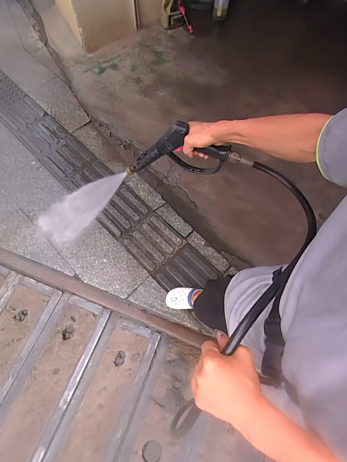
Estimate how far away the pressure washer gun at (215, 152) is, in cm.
70.1
